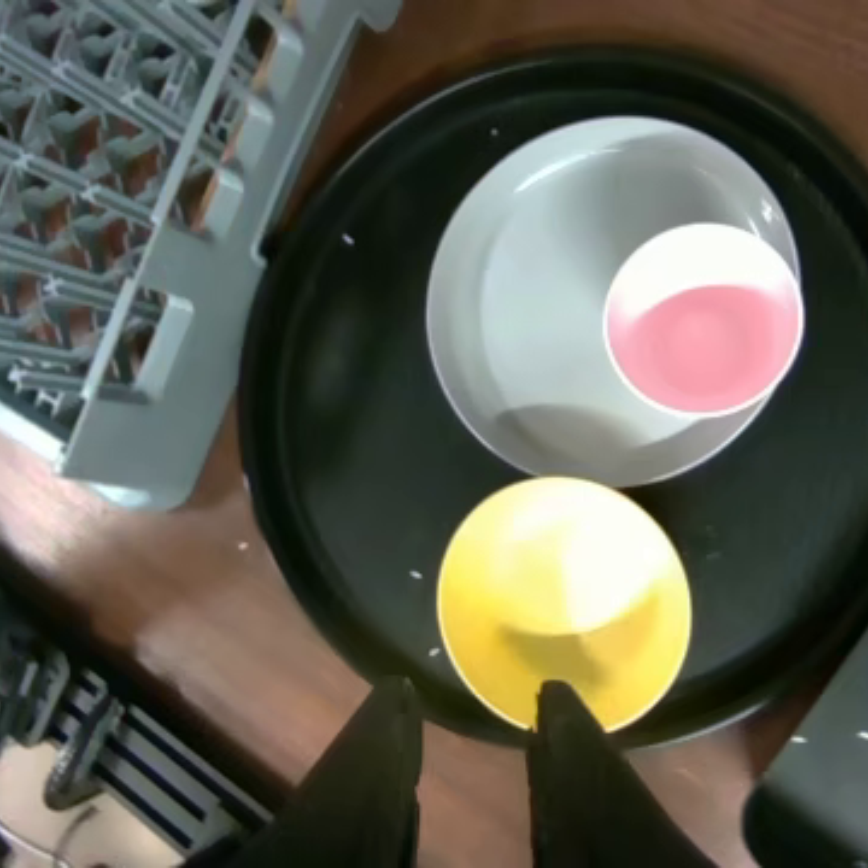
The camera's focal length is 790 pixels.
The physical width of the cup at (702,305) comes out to 7.6cm.
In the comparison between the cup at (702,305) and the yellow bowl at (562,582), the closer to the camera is the cup.
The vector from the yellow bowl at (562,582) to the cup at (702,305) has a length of 16.4cm.
